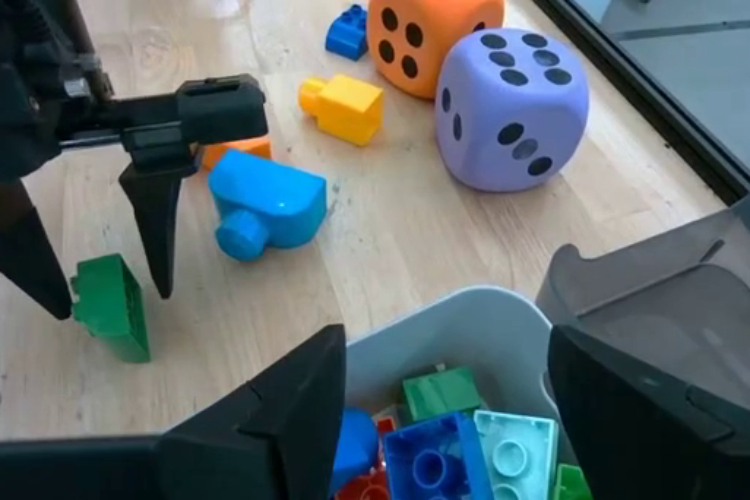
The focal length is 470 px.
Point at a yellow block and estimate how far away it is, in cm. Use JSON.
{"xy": [342, 104], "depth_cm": 31.8}
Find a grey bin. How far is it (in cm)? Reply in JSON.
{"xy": [513, 312], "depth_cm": 19.2}
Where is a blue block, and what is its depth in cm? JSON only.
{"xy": [268, 201], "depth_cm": 26.1}
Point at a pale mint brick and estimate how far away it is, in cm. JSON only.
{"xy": [519, 443], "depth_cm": 17.4}
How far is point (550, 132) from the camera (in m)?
0.287
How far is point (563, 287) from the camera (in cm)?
23.7
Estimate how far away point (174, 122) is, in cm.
20.0
